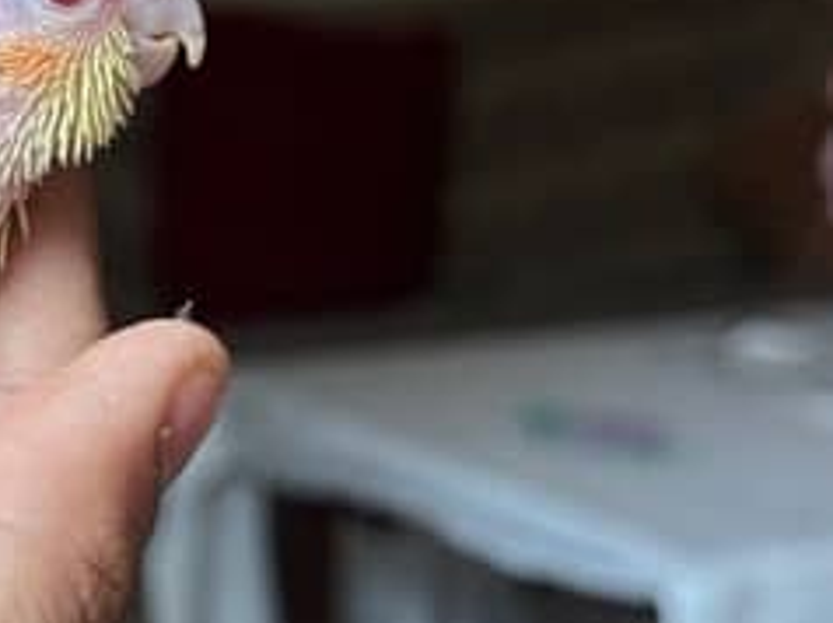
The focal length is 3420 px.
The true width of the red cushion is 0.41 m.
